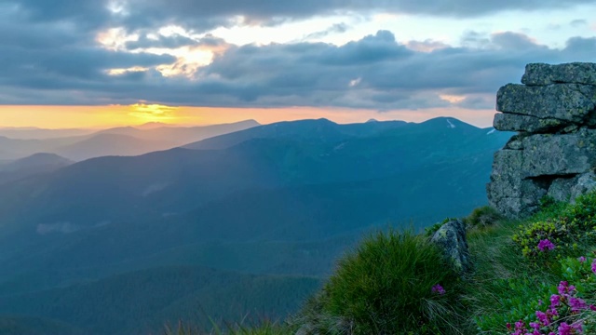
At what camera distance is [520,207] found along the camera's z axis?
63.2 ft

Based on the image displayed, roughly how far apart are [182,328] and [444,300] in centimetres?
525

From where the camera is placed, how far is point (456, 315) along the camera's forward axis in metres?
9.21

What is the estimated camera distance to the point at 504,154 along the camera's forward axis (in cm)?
2056

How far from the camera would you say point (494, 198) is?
20.6m

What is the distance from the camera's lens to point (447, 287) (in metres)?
9.83

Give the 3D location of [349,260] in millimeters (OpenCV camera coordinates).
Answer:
(1177, 2109, 10617)

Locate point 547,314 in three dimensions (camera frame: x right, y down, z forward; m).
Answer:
(3.36, 1.98, 6.29)

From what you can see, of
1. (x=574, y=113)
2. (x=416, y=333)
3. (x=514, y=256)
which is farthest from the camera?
(x=574, y=113)

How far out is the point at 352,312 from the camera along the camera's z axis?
30.2 feet

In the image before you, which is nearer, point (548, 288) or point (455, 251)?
point (548, 288)

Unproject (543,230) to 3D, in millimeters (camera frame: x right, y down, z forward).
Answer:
(5541, 1419, 10531)

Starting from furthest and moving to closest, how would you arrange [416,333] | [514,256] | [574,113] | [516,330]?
[574,113] > [514,256] > [416,333] > [516,330]

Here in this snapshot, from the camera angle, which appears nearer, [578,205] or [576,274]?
[576,274]

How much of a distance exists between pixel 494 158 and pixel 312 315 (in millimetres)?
14303

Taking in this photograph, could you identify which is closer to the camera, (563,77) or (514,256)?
(514,256)

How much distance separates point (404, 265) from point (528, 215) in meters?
11.4

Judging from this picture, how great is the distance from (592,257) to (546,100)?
13498 mm

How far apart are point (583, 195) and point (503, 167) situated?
9.48 metres

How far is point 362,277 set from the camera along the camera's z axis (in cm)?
939

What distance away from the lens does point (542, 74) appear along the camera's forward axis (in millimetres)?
19922

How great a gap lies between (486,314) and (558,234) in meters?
3.18

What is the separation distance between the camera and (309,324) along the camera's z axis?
10.0 meters
